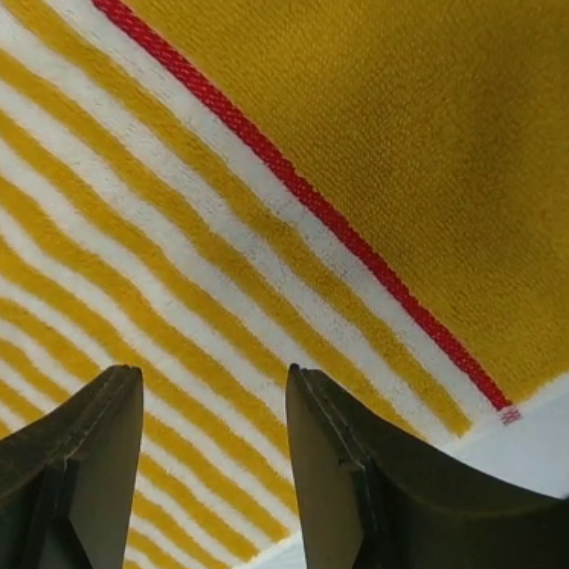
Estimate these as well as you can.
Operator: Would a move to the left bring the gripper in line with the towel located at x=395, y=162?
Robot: nope
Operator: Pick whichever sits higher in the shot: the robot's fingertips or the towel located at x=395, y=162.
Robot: the towel located at x=395, y=162
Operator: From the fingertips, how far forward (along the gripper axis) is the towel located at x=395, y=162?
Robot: approx. 43 mm
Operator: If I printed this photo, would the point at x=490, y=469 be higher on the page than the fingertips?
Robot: nope
